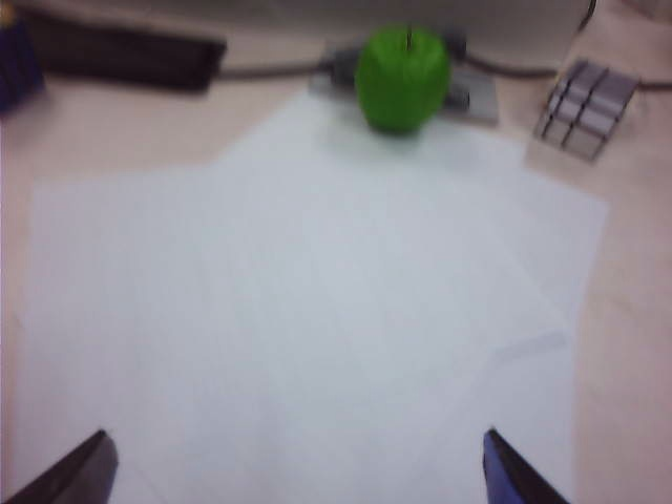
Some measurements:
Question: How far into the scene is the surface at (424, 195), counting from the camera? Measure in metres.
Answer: Maybe 0.370 m.

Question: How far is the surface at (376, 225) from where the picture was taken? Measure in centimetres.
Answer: The surface at (376, 225) sits about 34.1 cm away.

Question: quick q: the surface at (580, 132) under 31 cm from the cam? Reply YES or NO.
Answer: NO

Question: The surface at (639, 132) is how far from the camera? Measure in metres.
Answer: Approximately 0.479 m.

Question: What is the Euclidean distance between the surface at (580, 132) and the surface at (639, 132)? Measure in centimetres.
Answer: About 10.5 cm apart.

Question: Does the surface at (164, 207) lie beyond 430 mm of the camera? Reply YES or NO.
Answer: NO

